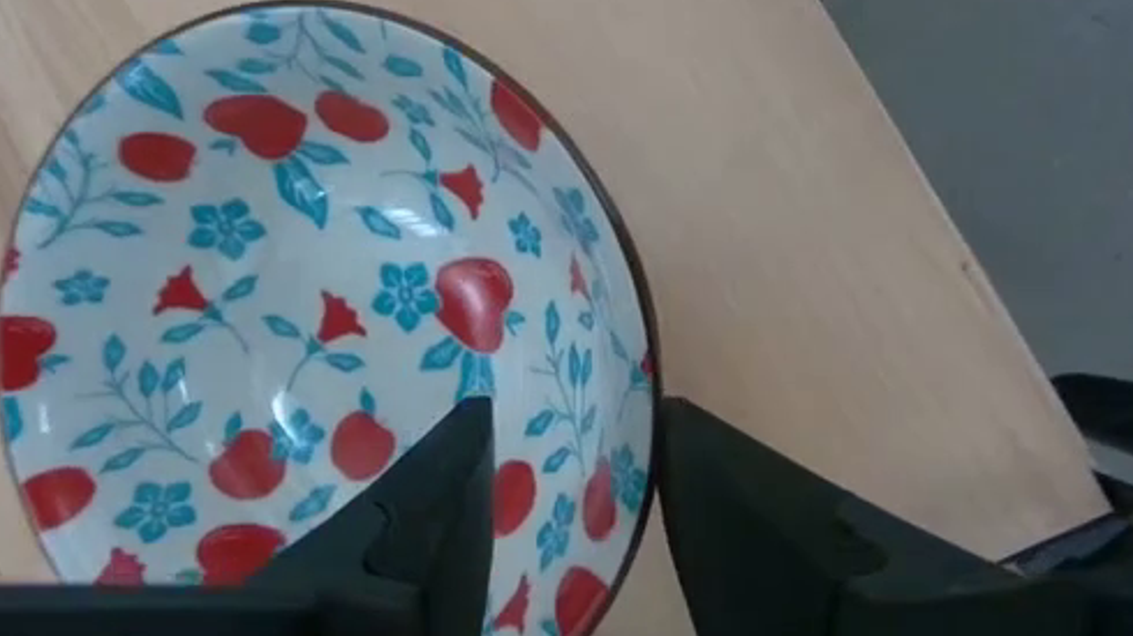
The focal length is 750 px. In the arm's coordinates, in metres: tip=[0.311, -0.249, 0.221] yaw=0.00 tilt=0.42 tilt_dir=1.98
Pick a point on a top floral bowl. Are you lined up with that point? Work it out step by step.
Top floral bowl: pixel (322, 255)
Spot straight below the gripper: (587, 399)
Gap right in the image ≈ -0.056 m
Gap up in the image ≈ 0.028 m
Image right, in the arm's axes = (cos(yaw), sin(yaw)) = (cos(0.00), sin(0.00)) = (1.000, 0.000)
Image up, in the arm's axes = (-sin(yaw), cos(yaw)) = (0.000, 1.000)
Move = gap right * image right + gap up * image up = -0.056 * (1.000, 0.000) + 0.028 * (0.000, 1.000) = (-0.056, 0.028) m
Goal = tip + move = (0.311, -0.249) + (-0.056, 0.028) = (0.255, -0.221) m
Distance to move = sqrt((-0.056)^2 + 0.028^2) = 0.063 m
Lined up (within 0.02 m)? 0.063 >= 0.02, so no
